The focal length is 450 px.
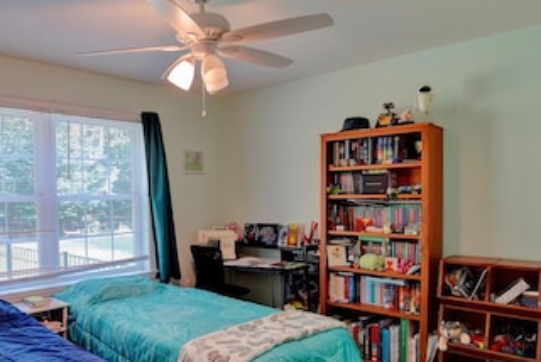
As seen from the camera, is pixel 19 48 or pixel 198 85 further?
pixel 198 85

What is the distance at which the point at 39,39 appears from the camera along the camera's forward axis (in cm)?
294

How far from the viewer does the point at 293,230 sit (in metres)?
4.56

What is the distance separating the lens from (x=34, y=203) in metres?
3.45

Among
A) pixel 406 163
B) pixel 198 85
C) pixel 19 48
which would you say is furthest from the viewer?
pixel 198 85

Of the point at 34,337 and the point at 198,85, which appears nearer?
the point at 34,337

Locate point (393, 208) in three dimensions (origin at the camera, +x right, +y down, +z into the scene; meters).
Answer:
(0.94, 0.24, 3.96)

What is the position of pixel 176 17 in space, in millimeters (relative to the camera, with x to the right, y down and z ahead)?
(-457, -770, 2136)

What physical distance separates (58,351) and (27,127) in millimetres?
1963

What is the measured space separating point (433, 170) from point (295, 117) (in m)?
1.43

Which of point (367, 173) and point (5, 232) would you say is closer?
point (5, 232)

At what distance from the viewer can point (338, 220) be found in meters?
4.17

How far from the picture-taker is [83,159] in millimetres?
3822

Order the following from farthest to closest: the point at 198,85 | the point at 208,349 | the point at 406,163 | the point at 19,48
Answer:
the point at 198,85 > the point at 406,163 > the point at 19,48 > the point at 208,349

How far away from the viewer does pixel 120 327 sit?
110 inches

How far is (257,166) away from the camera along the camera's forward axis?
488 cm

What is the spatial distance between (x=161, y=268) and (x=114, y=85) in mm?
1807

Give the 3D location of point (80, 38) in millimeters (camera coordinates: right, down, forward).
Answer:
(-1320, -991, 2971)

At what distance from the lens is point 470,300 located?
3465 millimetres

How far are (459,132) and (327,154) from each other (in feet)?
3.19

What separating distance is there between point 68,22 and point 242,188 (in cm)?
271

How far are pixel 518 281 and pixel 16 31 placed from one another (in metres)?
3.71

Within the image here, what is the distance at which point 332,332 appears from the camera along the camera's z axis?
2849 millimetres
